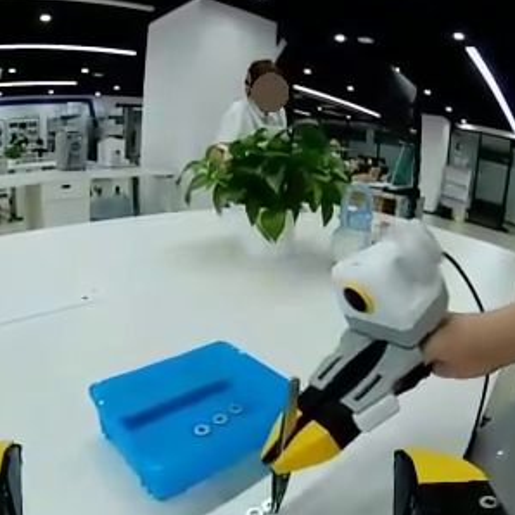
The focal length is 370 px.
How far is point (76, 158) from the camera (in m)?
3.210
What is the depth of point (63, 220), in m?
2.645
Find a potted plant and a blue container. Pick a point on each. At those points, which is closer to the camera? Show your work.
Potted plant: at (279, 175), depth ≈ 71.5 cm
Blue container: at (189, 413), depth ≈ 35.8 cm
Depths: 35.8 < 71.5
Answer: blue container
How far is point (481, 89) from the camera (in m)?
3.554
